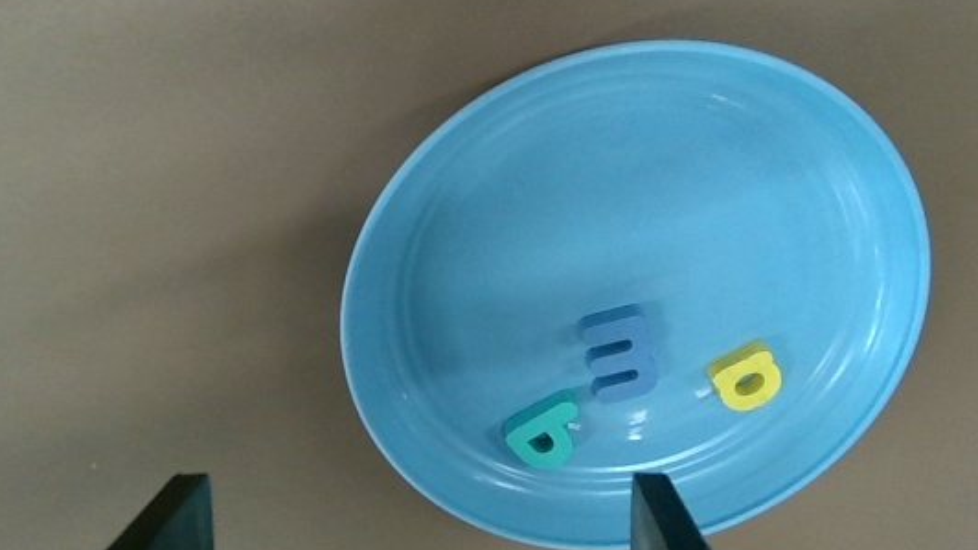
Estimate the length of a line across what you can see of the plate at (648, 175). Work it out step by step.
Actual size: about 19.3 cm
Edges: (343, 353), (928, 236)
Size in the image = sqrt((928 - 343)^2 + (353 - 236)^2) = 597 px
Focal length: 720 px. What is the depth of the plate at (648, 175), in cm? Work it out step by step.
Depth = focal length * actual size / size in the image = 720 * 19.3 / 597 = 23.3 cm
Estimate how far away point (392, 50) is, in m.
0.221
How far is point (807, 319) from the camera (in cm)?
26.1
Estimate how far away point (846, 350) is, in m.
0.259
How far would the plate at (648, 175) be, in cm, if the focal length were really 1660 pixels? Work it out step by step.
Depth = focal length * actual size / size in the image = 1660 * 19.3 / 597 = 53.7 cm
